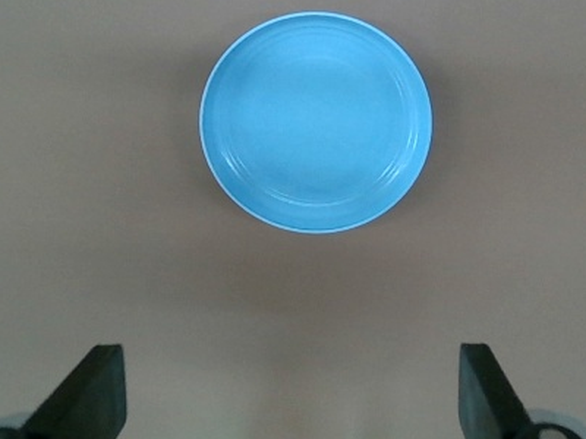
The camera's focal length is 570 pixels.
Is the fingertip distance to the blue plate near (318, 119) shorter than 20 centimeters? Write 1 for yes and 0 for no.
0
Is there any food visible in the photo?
No
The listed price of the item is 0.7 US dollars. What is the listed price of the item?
0.7 US dollars
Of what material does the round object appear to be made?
Apparently plastic
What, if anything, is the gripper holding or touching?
Nothing
